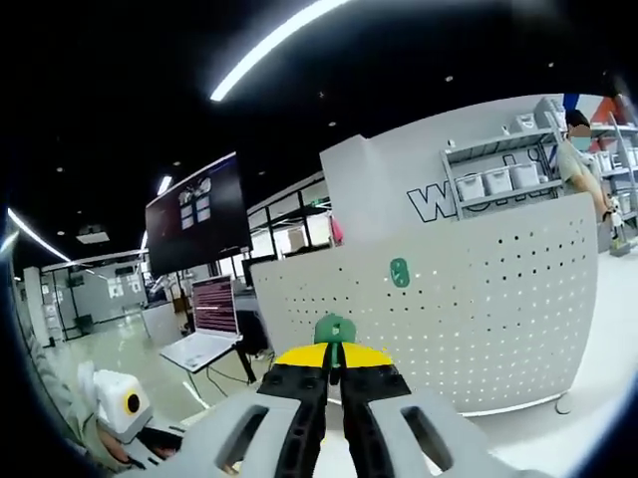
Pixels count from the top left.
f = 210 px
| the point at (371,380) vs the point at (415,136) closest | The point at (371,380). |
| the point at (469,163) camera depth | 2.07 m. |
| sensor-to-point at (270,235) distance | 4.77 m. |
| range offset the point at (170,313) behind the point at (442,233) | 2.87 m. |
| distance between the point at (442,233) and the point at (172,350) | 0.95 m. |
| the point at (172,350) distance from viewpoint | 0.59 m. |
